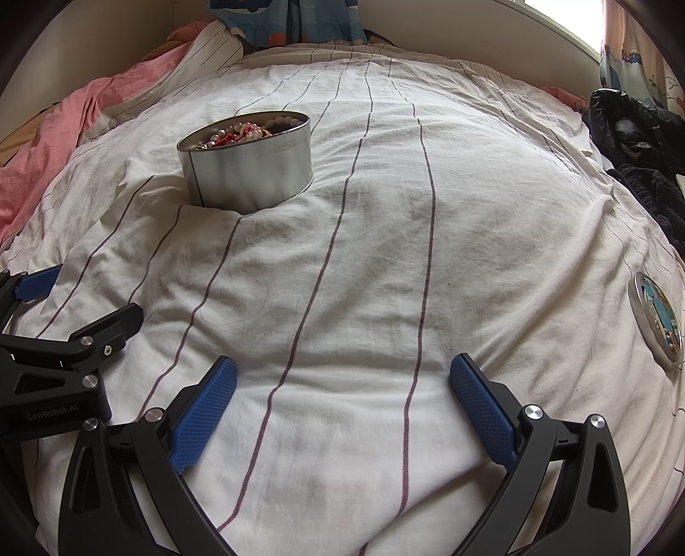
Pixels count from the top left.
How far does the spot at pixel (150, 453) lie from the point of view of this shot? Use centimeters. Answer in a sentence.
The estimated depth of the spot at pixel (150, 453) from the camera is 4.6 centimeters.
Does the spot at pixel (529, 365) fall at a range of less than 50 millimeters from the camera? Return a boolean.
False
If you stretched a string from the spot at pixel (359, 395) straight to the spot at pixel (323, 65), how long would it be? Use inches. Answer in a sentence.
The straight-line distance between the spot at pixel (359, 395) and the spot at pixel (323, 65) is 29.0 inches.
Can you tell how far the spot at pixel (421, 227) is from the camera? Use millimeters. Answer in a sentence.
Relative to the camera, the spot at pixel (421, 227) sits at a depth of 140 millimeters.
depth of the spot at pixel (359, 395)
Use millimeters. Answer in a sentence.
The range from the camera to the spot at pixel (359, 395) is 98 millimeters.
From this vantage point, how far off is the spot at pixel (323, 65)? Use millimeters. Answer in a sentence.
Relative to the camera, the spot at pixel (323, 65) sits at a depth of 499 millimeters.
